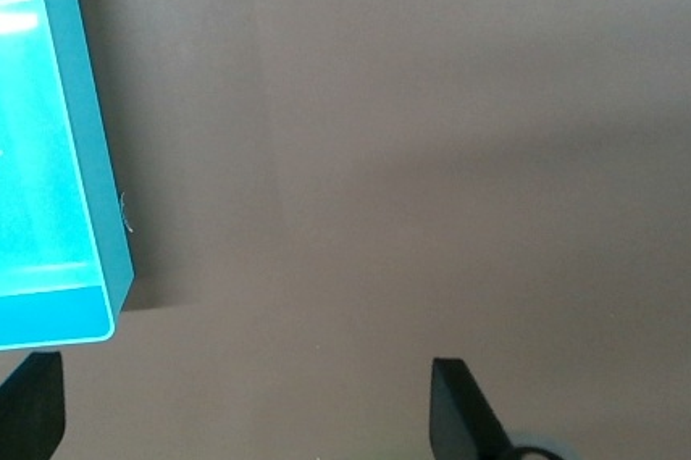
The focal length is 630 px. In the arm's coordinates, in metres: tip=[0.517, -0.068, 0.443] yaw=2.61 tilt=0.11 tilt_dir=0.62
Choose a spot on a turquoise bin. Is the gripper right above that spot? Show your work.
Turquoise bin: pixel (89, 150)
Where the gripper would land: (298, 133)
Gap right in the picture: about -0.188 m
Gap up in the picture: about -0.006 m
Picture right, in the arm's axes = (cos(yaw), sin(yaw)) = (cos(2.61), sin(2.61)) = (-0.862, 0.507)
Picture up, in the arm's axes = (-sin(yaw), cos(yaw)) = (-0.507, -0.862)
Move = gap right * picture right + gap up * picture up = -0.188 * (-0.862, 0.507) + (-0.006) * (-0.507, -0.862) = (0.165, -0.090) m
Target = tip + move = (0.517, -0.068) + (0.165, -0.090) = (0.682, -0.158) m
Distance to move = sqrt(0.165^2 + (-0.090)^2) = 0.188 m
Lined up (within 0.02 m)? 0.188 >= 0.02, so no
